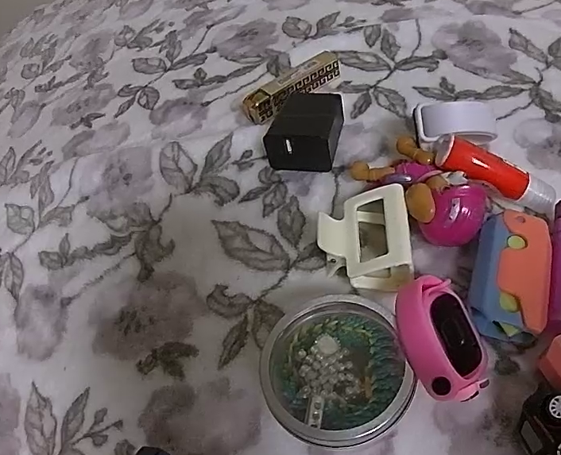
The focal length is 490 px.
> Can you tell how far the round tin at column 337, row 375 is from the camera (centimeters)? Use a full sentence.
Relative to the camera, the round tin at column 337, row 375 sits at a depth of 20.8 centimeters.
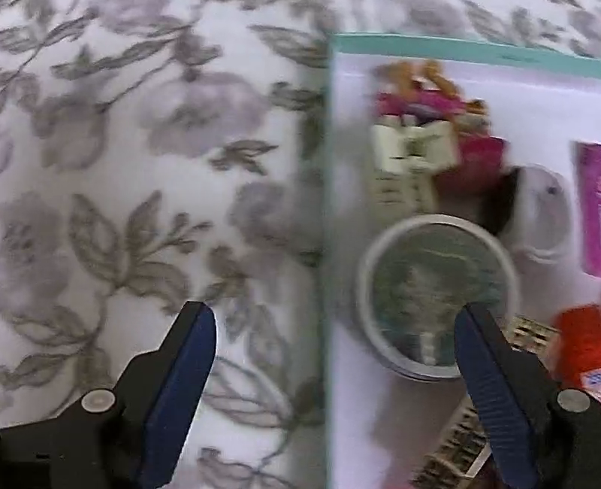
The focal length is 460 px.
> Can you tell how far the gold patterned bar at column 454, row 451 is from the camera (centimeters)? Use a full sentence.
Relative to the camera, the gold patterned bar at column 454, row 451 sits at a depth of 15.6 centimeters.
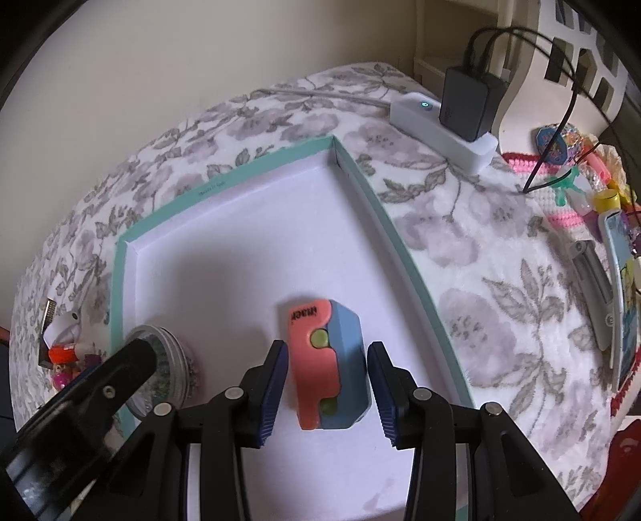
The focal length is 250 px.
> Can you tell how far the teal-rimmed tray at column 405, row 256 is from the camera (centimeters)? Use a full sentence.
Relative to the camera, the teal-rimmed tray at column 405, row 256 sits at a depth of 14.1 centimeters.
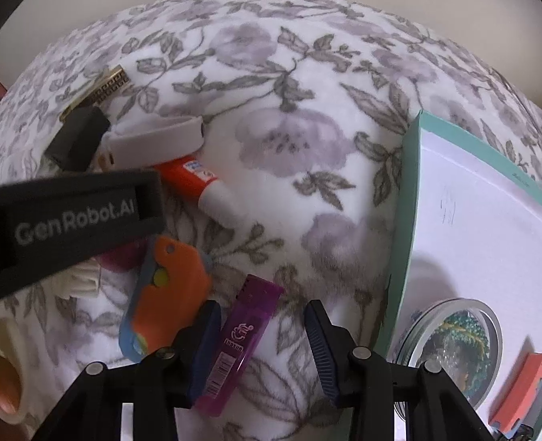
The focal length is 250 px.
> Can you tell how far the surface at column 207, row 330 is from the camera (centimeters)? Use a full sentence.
Relative to the camera, the surface at column 207, row 330 sits at a depth of 8.8 centimeters.
